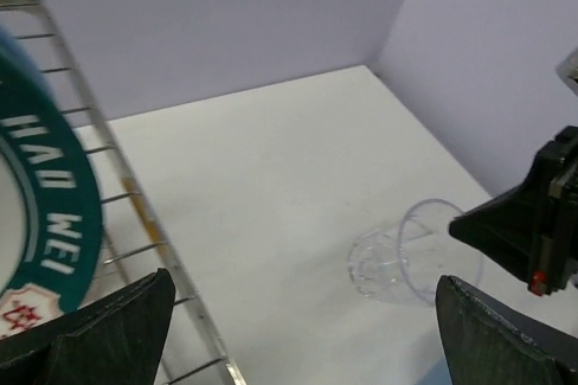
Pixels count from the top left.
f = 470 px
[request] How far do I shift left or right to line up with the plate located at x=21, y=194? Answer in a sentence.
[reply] Relative to the jaws, the side-to-side position of the plate located at x=21, y=194 is 4.5 inches left.
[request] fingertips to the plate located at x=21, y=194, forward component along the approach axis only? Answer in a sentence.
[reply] The approach-axis offset between the TCP and the plate located at x=21, y=194 is 1.7 inches.
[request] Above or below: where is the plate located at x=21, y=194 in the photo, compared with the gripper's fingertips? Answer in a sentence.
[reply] The plate located at x=21, y=194 appears above the gripper's fingertips in the photo.
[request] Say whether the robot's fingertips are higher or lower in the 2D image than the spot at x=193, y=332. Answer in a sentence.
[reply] In the 2D image, the robot's fingertips appear higher than the spot at x=193, y=332.
